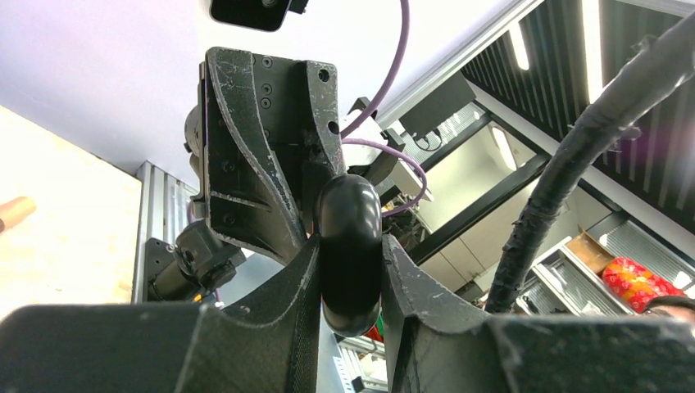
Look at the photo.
The black case at (348, 209) appears at a camera distance of 5.2 inches.
Comparing how far pixel (272, 125) and pixel (324, 257) are from the camera, the nearer is pixel (324, 257).
As far as I can tell, pixel (266, 29) is 8.6 inches from the camera.
The depth of pixel (534, 27) is 123.6 inches.
From the viewpoint of this photo, pixel (227, 300) is 24.9 inches away.
